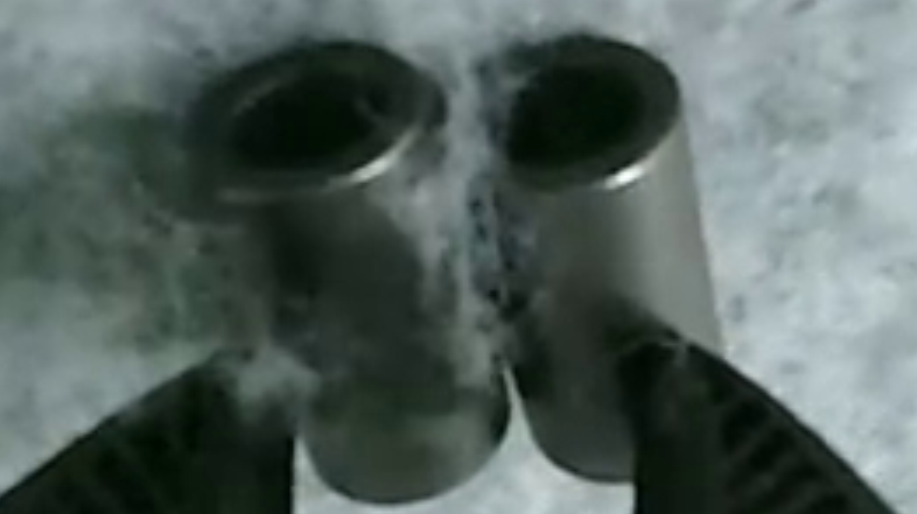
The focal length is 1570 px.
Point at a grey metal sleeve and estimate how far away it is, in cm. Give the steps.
Pixel: (320, 138)
Edges: (302, 45), (396, 501)
Size in pixels = √((396 - 302)² + (501 - 45)²) = 466 px
True size ≈ 3.4 cm
Distance from the camera = focal length · true size / size in pixels = 1570 · 3.4 / 466 = 11.5 cm
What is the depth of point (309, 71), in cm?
11.1
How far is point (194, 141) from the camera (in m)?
0.11
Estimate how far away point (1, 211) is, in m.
0.12
